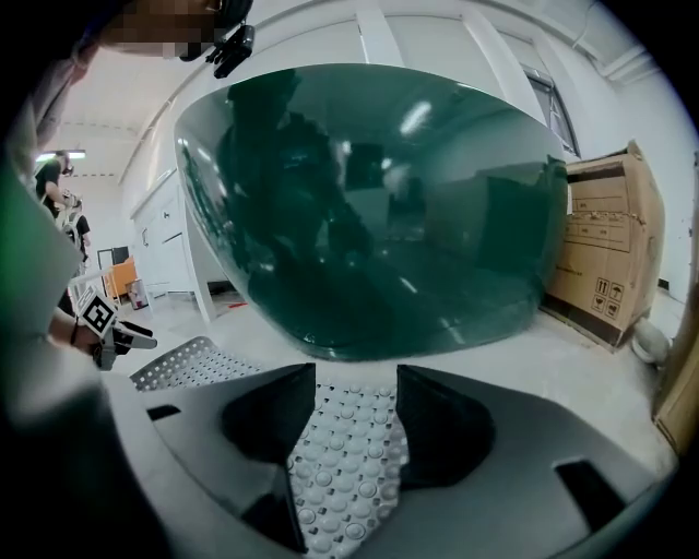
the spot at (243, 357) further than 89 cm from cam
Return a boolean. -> False
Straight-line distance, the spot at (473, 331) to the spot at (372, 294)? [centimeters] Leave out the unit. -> 26.3
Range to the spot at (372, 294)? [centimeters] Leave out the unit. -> 28.6
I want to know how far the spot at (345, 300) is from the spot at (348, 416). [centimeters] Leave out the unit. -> 19.7
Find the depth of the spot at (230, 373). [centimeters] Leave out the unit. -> 31.6
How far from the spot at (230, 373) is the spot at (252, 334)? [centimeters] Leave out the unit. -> 20.8
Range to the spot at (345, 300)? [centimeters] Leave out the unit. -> 29.3
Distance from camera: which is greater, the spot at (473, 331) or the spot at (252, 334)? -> spot at (252, 334)
